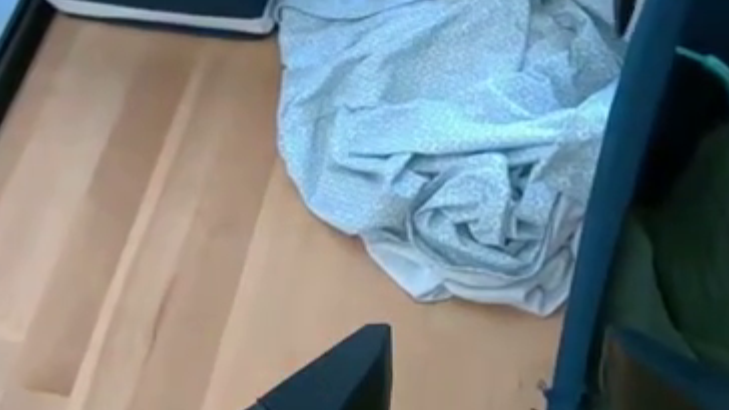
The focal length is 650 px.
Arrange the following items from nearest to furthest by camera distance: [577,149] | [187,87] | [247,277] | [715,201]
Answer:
[715,201], [577,149], [247,277], [187,87]

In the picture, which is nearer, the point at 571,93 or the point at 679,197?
the point at 679,197

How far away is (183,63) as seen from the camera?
562 millimetres

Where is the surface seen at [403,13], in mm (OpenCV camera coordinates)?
(31, -149, 514)

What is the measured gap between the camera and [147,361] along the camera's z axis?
1.490ft

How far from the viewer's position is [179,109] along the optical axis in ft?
1.778

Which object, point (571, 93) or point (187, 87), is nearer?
point (571, 93)

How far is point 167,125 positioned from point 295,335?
208 millimetres

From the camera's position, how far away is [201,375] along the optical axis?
1.460 feet

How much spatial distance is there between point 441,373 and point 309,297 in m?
0.107

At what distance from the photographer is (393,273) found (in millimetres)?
449

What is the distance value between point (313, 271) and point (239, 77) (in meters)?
0.185

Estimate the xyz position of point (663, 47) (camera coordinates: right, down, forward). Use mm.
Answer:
(107, -56, 226)

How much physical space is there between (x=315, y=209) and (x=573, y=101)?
0.651 feet

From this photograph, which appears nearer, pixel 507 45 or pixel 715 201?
pixel 715 201

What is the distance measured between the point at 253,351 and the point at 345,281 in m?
0.079

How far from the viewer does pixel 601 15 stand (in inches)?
18.76

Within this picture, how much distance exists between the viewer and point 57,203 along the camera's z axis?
0.518 metres

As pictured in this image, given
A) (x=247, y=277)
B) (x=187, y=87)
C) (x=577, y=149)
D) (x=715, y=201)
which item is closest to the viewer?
(x=715, y=201)

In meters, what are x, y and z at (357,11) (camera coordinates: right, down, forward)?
(-0.004, -0.156, 0.535)

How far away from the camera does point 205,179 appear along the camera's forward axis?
50.9cm

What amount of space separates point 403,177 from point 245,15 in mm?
197

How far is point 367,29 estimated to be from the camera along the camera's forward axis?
1.716ft
